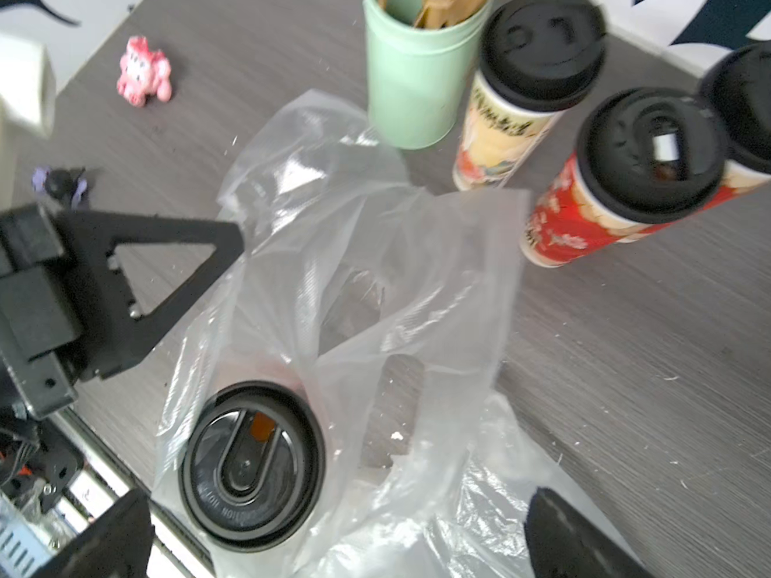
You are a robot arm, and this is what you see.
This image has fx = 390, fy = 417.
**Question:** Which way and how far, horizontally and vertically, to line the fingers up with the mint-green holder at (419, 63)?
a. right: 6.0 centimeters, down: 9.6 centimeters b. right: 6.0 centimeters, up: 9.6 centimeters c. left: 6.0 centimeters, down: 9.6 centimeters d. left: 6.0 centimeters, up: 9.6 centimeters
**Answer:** b

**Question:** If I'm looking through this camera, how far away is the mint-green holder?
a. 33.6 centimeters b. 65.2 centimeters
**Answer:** a

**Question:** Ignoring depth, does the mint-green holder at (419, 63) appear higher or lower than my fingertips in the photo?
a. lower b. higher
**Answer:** b

